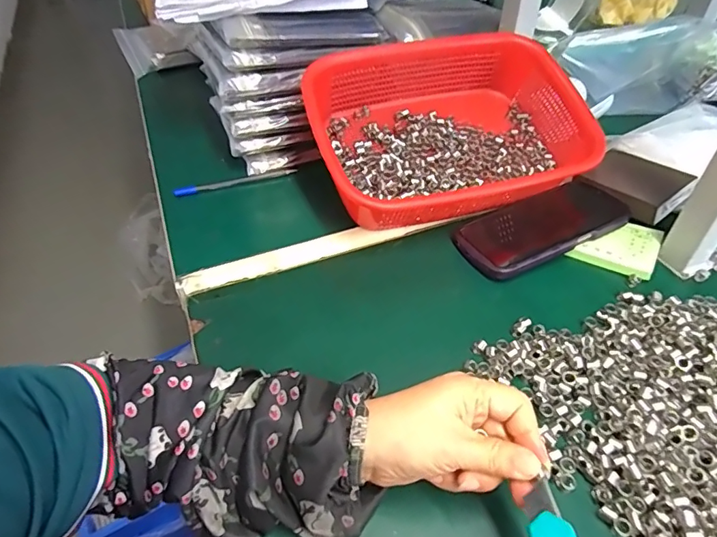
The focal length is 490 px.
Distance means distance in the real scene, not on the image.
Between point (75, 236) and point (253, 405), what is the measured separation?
1.812 meters

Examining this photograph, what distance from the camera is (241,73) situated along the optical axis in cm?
52.5

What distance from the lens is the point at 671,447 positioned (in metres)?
0.324

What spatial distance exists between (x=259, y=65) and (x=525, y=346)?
40.0cm

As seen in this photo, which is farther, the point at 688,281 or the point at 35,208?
the point at 35,208

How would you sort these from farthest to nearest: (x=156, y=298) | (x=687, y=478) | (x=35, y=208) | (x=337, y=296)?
(x=35, y=208), (x=156, y=298), (x=337, y=296), (x=687, y=478)

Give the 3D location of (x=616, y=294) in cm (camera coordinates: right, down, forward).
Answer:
(23.3, 2.4, 44.0)

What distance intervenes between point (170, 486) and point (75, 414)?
6.8 cm

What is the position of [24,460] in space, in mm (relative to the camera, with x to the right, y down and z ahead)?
(-168, 97, 245)

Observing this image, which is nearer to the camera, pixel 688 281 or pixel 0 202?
pixel 688 281

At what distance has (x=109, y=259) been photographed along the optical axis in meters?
1.649

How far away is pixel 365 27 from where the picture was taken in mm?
568

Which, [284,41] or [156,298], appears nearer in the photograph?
[284,41]

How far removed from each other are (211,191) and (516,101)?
0.390m

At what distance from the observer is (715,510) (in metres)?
0.293

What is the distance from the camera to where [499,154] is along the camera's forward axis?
552 mm

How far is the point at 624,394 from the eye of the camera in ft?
1.158

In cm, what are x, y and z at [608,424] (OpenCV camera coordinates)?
(17.6, 11.0, 34.2)

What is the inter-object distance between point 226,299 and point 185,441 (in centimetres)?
17.6

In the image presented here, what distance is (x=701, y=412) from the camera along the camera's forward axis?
341 mm

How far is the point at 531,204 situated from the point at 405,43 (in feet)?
0.748

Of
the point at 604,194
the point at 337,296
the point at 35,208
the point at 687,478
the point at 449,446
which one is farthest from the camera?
the point at 35,208

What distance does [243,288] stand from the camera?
45.2 cm
